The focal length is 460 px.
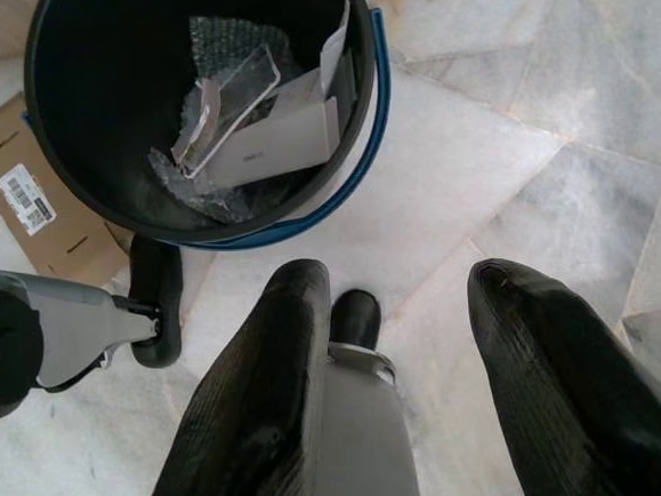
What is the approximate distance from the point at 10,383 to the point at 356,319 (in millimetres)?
375

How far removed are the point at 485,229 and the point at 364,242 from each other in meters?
0.166

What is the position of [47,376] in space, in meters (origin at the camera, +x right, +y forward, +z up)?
(-0.223, 0.361, -0.101)

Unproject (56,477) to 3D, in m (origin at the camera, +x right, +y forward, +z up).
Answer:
(-0.402, 0.677, -0.335)

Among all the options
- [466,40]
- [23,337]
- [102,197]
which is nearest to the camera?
[23,337]

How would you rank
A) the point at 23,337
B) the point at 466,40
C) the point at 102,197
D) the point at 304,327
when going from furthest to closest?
the point at 466,40 > the point at 102,197 > the point at 23,337 > the point at 304,327

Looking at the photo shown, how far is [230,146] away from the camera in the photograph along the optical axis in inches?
19.31

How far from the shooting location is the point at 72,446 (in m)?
0.671

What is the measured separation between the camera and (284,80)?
523 mm

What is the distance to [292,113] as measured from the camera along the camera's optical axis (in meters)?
0.437

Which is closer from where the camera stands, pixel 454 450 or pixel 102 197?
pixel 102 197

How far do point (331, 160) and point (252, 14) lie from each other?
24.3cm

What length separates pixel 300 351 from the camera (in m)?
0.066

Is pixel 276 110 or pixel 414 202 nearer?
pixel 276 110

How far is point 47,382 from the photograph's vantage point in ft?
1.194

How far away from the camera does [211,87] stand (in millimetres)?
502

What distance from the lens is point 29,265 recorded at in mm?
658

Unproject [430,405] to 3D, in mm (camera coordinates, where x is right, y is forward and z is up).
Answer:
(138, 642, -217)

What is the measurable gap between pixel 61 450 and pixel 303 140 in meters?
0.586

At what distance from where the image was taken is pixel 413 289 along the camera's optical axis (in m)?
0.633

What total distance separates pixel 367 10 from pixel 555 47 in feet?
1.200

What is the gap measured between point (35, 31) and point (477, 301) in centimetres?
45.6

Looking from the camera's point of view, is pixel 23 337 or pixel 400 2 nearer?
pixel 23 337
